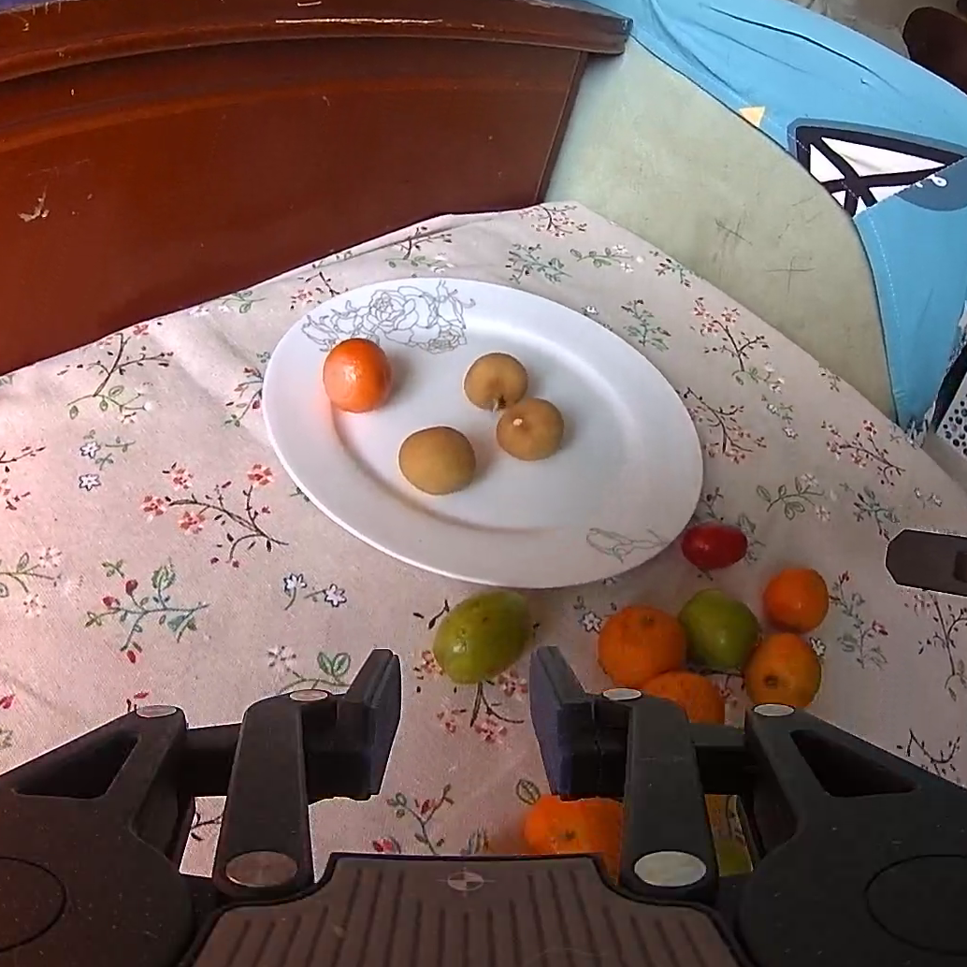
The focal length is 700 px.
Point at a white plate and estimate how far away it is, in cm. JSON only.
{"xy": [561, 526], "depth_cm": 28.5}
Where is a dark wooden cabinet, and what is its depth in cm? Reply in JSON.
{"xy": [206, 161], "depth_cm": 29.7}
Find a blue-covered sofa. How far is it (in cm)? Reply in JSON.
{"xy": [795, 95], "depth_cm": 35.6}
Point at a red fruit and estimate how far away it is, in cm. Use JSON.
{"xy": [715, 547], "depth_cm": 28.6}
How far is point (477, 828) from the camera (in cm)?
20.0
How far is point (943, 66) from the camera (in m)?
1.308
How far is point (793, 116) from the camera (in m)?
0.363
